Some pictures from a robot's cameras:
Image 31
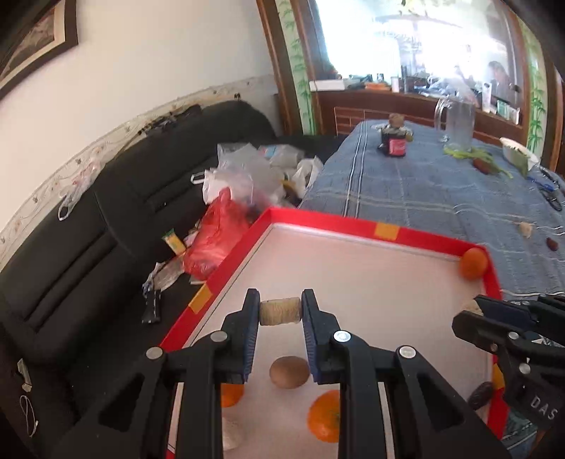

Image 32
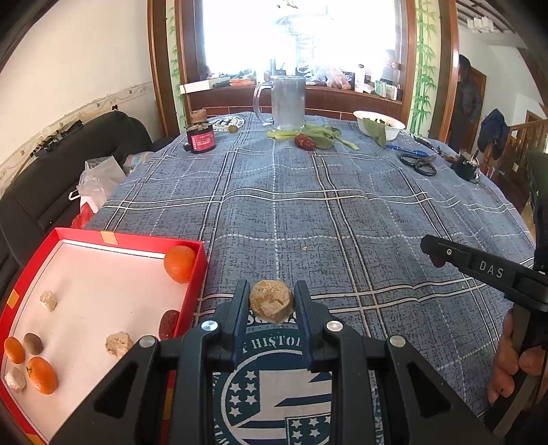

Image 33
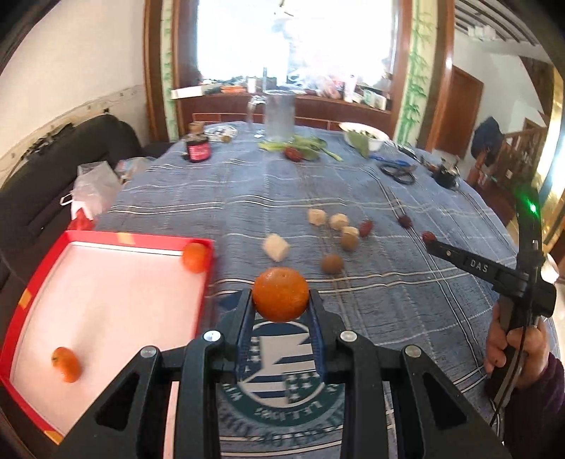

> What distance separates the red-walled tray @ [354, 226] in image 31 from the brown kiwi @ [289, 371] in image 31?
around 15.7 centimeters
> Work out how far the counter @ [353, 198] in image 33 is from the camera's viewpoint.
around 36.1 centimeters
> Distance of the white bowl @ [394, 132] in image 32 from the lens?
around 44.2 centimeters
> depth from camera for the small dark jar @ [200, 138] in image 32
around 38.2 centimeters
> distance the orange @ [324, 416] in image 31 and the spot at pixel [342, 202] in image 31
around 26.0 centimeters
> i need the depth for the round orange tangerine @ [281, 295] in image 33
around 10.6 centimeters
